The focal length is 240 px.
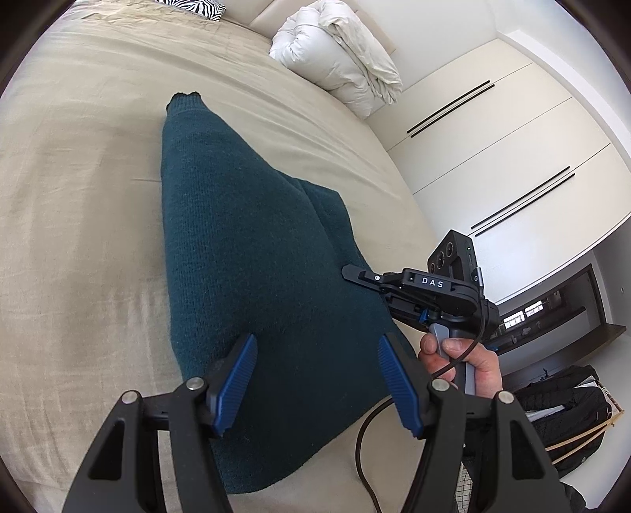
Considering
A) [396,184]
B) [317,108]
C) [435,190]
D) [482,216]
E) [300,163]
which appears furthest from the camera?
[435,190]

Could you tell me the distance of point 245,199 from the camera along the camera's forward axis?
156mm

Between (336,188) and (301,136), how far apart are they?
0.138 meters

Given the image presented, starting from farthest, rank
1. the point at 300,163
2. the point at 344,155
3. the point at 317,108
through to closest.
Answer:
the point at 317,108, the point at 344,155, the point at 300,163

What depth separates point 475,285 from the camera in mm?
203

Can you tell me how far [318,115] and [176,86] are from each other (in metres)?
0.470

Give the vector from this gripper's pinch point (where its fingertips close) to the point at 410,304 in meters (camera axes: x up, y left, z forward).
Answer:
(0.001, -0.099, 0.106)

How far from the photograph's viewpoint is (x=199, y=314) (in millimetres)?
114

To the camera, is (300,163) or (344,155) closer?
(300,163)

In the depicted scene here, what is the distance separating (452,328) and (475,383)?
2.57 inches

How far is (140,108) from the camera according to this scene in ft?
0.544

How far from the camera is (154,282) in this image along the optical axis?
0.432ft

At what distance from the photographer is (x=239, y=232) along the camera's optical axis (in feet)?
0.471

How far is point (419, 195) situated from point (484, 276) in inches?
31.65

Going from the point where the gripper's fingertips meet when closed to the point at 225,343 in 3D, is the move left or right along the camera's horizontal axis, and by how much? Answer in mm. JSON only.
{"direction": "left", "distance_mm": 46}

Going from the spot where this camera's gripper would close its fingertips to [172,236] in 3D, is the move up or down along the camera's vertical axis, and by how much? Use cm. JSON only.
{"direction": "up", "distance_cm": 5.6}

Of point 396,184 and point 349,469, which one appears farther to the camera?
point 396,184

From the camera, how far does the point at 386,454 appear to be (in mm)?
209

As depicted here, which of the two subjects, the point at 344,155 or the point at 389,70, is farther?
the point at 389,70

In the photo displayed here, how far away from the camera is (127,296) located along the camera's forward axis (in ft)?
0.374

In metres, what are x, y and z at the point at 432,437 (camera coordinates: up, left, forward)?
(-0.046, -0.033, 0.050)

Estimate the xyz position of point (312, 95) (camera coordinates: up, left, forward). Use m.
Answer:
(0.641, 0.009, 0.705)

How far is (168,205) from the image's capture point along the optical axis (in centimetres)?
13.0

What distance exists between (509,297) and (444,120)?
1488mm

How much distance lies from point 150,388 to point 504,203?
1.897 m

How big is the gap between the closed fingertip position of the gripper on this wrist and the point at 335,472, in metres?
0.143

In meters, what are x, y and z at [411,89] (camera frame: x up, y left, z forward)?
(1.743, -0.915, 1.679)
